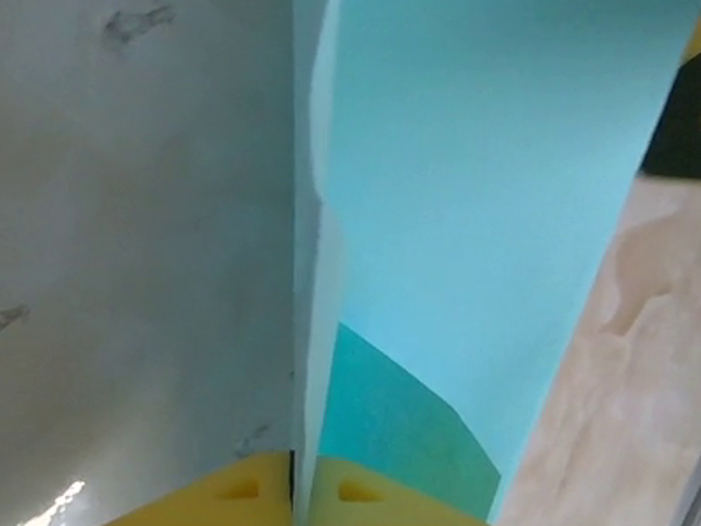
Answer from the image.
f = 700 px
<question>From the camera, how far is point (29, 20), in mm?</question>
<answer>Around 101 mm</answer>
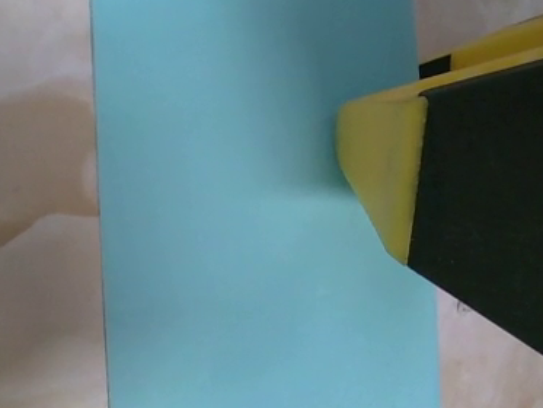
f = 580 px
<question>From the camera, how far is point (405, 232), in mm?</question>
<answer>Around 125 mm</answer>
